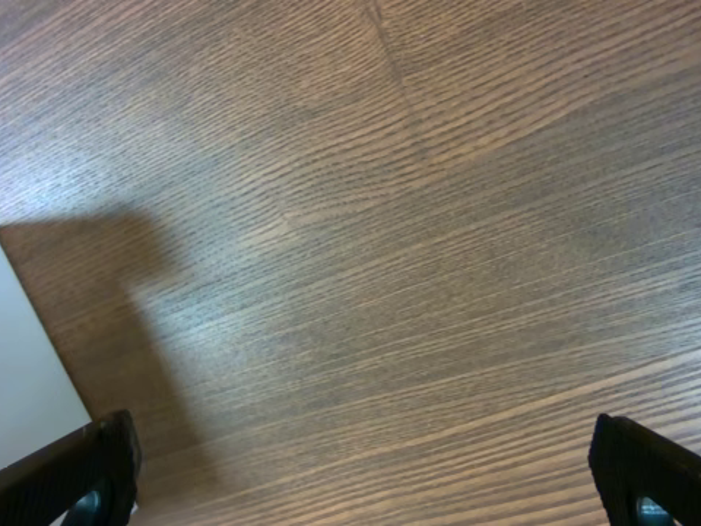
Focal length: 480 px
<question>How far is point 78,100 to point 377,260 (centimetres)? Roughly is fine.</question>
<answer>It's about 17 centimetres.</answer>
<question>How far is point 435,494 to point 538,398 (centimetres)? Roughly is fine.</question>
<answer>It's about 8 centimetres.</answer>
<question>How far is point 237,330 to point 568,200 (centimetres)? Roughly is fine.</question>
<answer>It's about 18 centimetres.</answer>
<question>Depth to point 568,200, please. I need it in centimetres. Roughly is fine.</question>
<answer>Roughly 21 centimetres from the viewpoint.</answer>
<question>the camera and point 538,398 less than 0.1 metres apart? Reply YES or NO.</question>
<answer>NO</answer>
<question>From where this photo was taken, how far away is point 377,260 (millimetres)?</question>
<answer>I'd say 230 millimetres.</answer>
